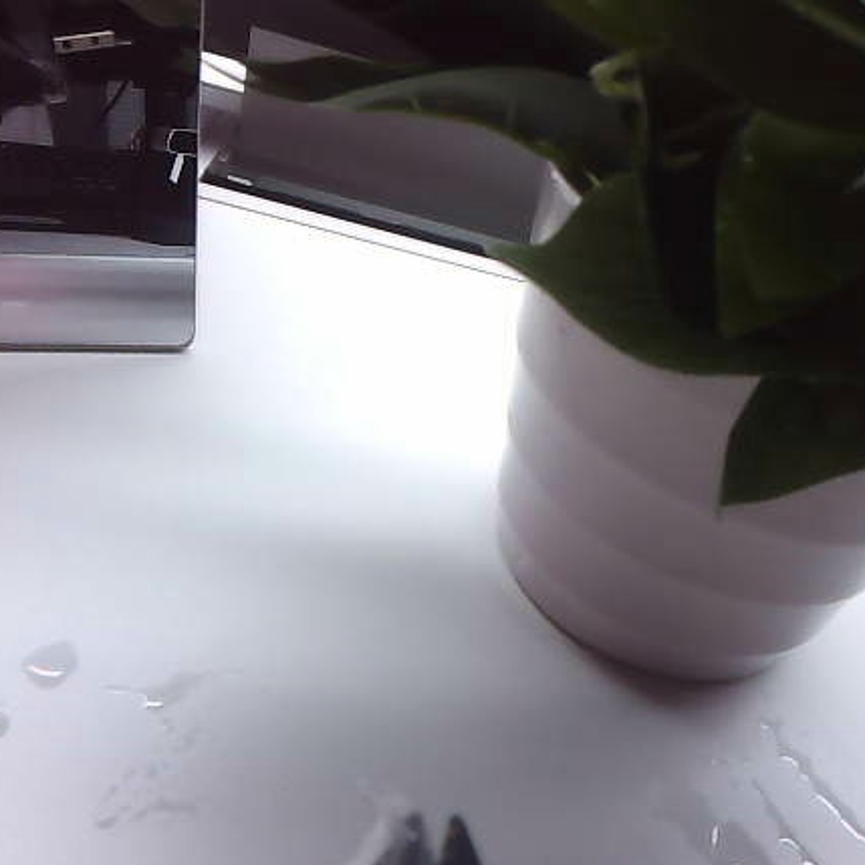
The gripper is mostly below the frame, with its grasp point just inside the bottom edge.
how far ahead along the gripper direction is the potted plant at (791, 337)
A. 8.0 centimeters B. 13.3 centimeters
A. 8.0 centimeters

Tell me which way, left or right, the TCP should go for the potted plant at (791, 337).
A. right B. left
A. right

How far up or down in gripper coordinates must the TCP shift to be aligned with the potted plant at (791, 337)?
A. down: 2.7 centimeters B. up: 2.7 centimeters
B. up: 2.7 centimeters

